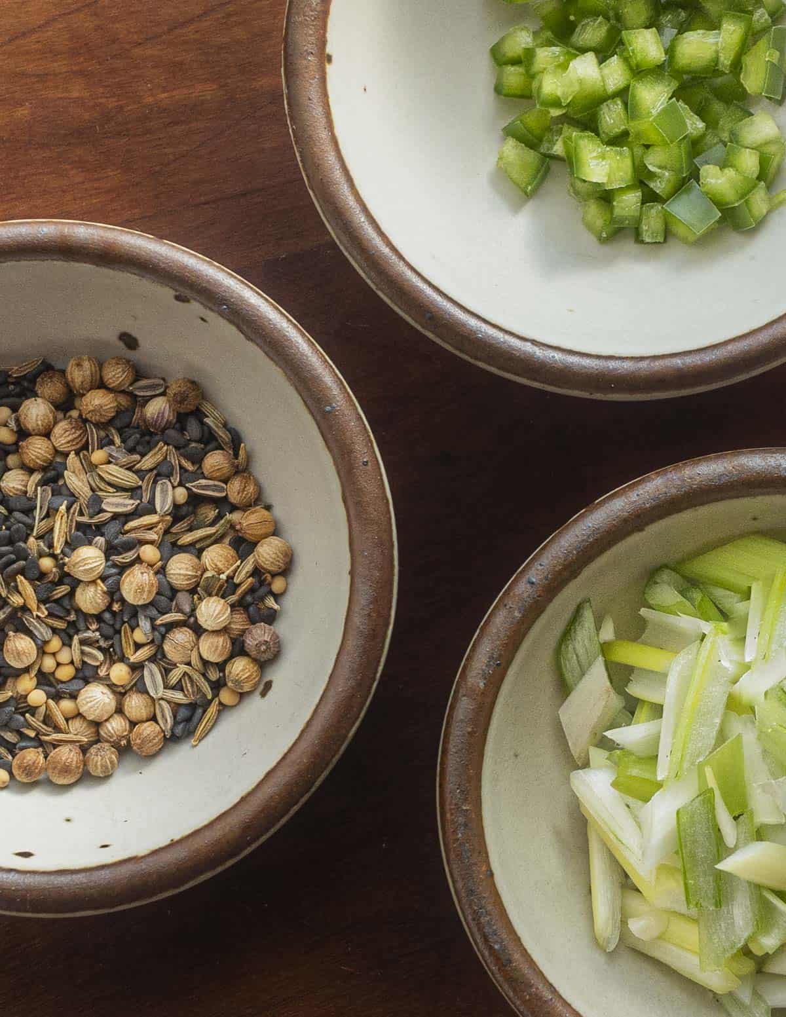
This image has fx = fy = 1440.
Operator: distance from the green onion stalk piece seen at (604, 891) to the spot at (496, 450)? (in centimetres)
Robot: 6.0 centimetres
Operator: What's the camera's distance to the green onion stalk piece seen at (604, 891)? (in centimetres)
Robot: 17.9 centimetres
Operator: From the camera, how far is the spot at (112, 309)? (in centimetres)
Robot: 18.5 centimetres
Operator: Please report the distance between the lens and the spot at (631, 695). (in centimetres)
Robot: 18.5 centimetres
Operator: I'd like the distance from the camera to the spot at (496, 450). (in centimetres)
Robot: 19.8 centimetres
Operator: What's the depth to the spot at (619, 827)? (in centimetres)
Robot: 17.4 centimetres
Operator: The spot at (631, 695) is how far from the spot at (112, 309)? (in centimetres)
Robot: 8.3 centimetres
